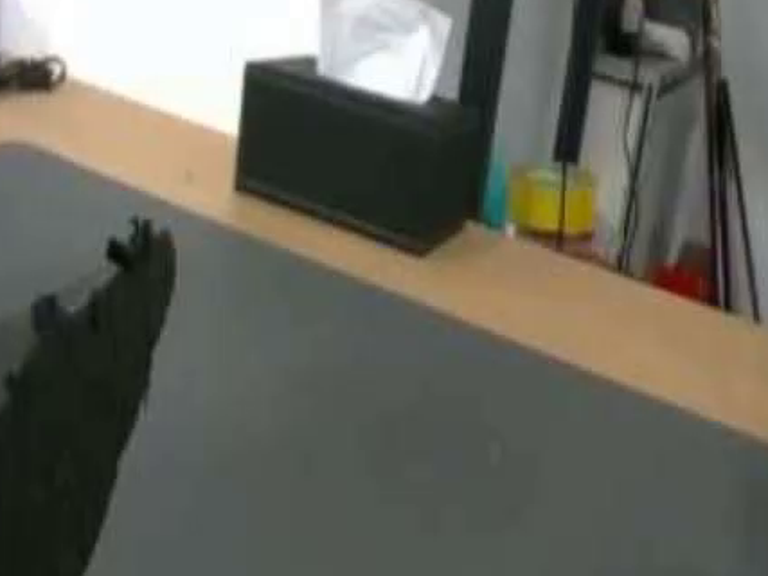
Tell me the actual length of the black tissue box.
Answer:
9 inches
